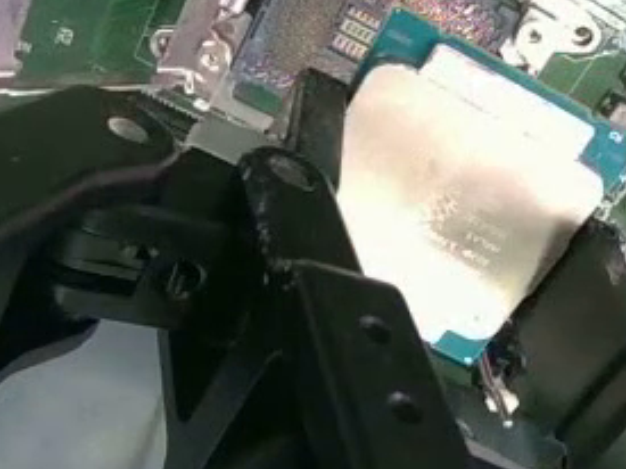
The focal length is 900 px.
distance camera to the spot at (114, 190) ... 9.9 centimetres.
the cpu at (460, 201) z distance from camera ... 14.2 centimetres.
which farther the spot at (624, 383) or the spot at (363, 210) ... The spot at (363, 210).
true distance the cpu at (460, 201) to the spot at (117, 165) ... 6.1 centimetres.
